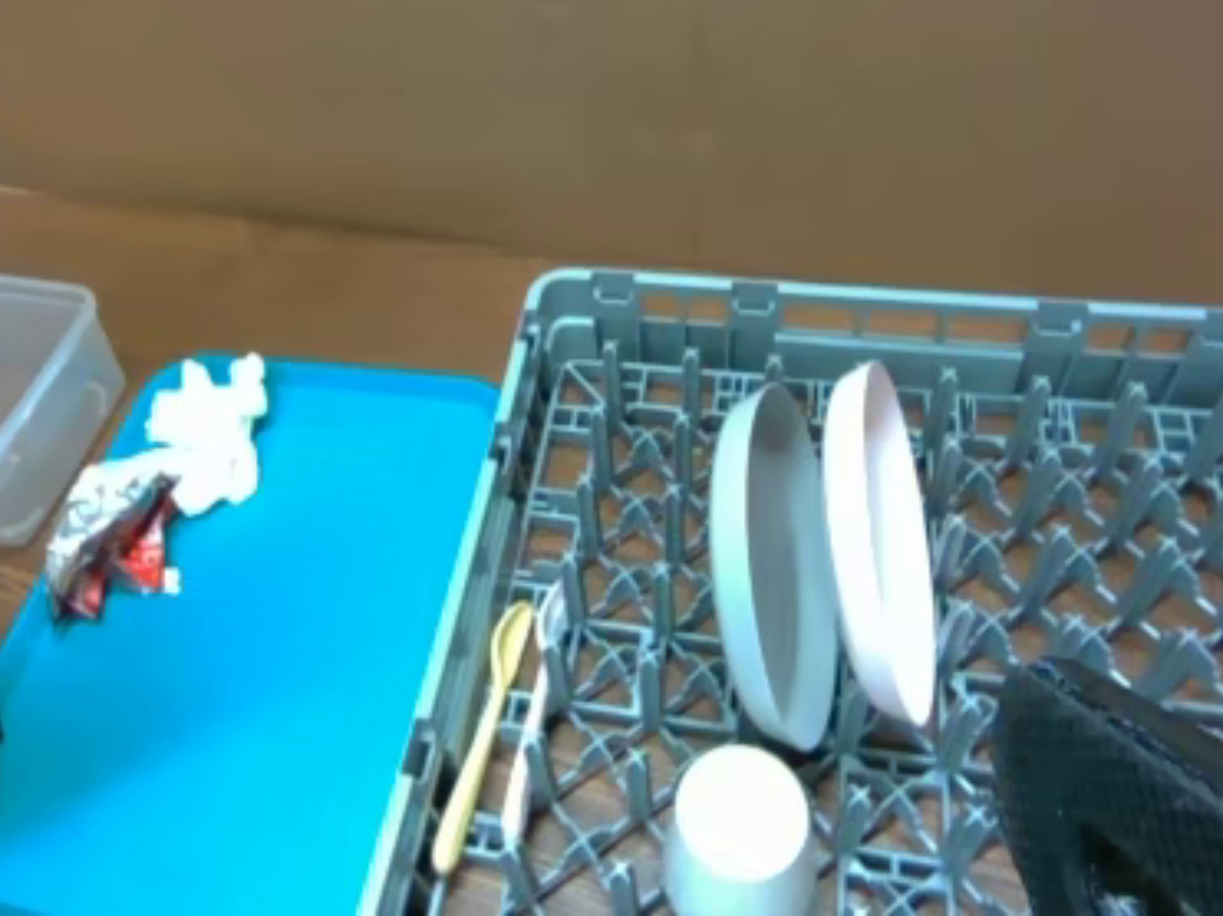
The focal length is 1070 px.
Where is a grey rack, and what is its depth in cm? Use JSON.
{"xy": [1178, 542], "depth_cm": 63.7}
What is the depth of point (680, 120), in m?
0.77
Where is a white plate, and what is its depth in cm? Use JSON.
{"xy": [782, 505], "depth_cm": 57.8}
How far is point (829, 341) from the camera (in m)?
0.72
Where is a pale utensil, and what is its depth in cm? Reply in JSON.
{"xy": [512, 630], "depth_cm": 63.2}
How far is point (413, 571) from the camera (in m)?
0.71
